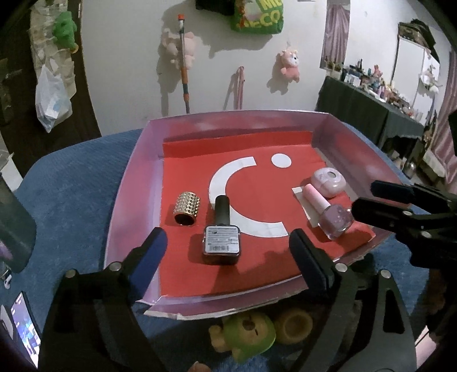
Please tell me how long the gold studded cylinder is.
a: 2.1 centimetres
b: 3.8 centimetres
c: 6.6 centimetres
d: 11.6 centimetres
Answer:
b
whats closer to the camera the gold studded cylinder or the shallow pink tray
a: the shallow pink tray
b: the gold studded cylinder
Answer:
a
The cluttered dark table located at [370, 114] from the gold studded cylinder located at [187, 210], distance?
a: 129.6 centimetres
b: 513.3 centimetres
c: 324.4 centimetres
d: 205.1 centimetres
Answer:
a
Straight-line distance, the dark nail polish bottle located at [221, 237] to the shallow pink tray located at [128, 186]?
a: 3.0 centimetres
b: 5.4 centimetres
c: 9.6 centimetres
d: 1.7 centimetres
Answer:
c
